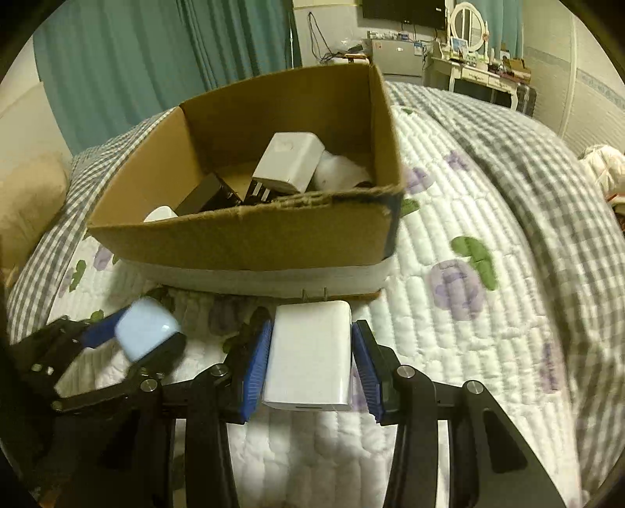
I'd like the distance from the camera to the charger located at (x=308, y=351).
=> ~104 mm.
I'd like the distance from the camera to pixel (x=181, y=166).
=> ~231 mm.
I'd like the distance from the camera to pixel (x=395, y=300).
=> ~168 mm.
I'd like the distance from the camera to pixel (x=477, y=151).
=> ~213 mm.
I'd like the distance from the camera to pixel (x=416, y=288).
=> ~166 mm.
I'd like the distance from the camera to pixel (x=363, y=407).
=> ~134 mm.
